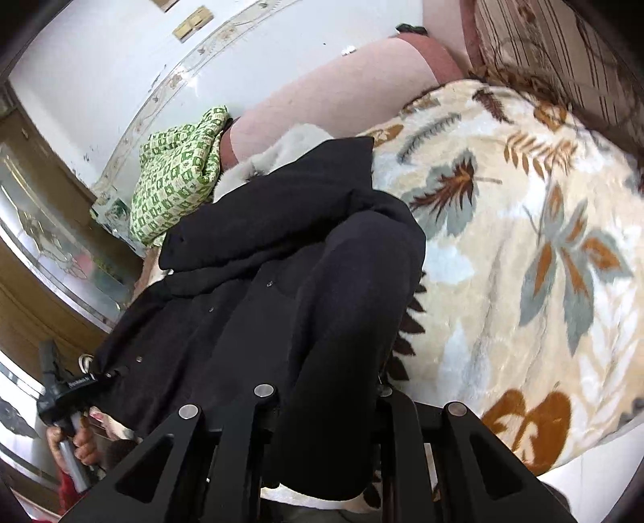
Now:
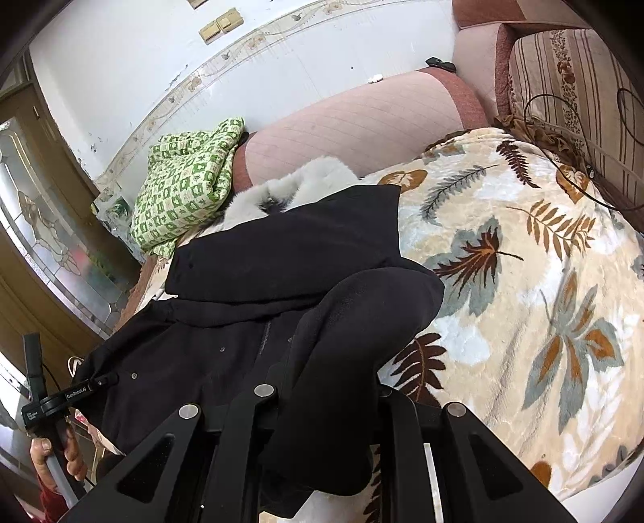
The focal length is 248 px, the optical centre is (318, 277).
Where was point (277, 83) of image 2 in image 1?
[255, 68]
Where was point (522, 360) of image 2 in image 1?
[510, 272]
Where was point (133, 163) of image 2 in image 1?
[126, 165]
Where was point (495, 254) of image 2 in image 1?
[471, 180]
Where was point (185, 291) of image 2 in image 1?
[177, 264]
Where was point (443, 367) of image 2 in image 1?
[423, 289]
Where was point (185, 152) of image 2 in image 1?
[174, 145]
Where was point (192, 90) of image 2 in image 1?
[174, 87]
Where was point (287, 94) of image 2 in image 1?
[265, 77]
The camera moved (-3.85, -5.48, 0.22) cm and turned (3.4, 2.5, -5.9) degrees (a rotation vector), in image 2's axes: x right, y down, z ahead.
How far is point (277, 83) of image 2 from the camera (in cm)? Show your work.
Same point in image 1: (255, 68)
Lens distortion: too large to triangulate
Depth ≈ 68.5 cm
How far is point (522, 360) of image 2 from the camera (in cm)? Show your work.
Same point in image 1: (510, 272)
Lens distortion: too large to triangulate
Depth ≈ 16.1 cm
